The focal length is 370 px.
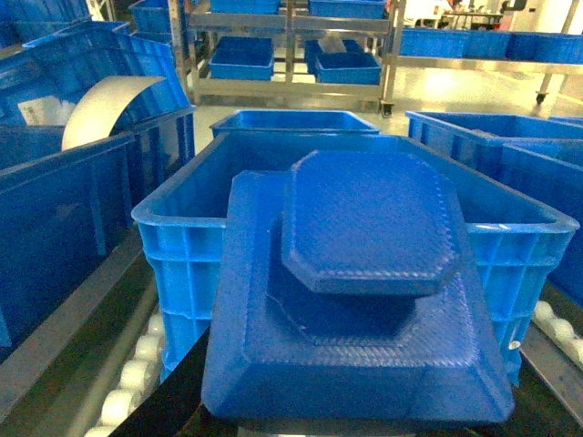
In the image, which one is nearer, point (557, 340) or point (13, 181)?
point (13, 181)

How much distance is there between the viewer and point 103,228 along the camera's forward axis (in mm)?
515

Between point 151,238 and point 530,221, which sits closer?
point 151,238

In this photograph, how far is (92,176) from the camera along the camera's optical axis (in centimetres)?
48.3

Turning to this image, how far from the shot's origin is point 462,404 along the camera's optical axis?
6.0 cm

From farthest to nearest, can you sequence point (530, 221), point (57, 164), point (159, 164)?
1. point (159, 164)
2. point (57, 164)
3. point (530, 221)

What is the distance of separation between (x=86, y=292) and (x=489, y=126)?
1094 mm

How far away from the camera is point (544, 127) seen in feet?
3.17

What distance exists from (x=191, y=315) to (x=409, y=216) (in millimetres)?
239

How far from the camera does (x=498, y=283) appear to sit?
10.78 inches

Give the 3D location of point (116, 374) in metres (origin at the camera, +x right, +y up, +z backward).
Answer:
(-0.180, -0.144, -0.357)

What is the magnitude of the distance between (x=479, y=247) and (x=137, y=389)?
314mm

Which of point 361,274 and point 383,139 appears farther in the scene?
point 383,139

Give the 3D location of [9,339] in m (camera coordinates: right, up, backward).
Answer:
(-0.273, -0.105, -0.344)

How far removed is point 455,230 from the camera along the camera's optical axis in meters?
0.06

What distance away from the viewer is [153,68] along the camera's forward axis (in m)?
0.81

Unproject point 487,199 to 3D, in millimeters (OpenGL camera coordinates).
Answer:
(188, 28, -367)

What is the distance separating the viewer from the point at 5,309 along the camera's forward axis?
0.34m

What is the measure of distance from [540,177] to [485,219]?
0.23 m

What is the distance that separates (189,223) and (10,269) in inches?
9.12

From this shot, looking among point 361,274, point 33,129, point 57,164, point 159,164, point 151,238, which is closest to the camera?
point 361,274

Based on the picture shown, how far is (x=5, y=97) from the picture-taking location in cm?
61.8
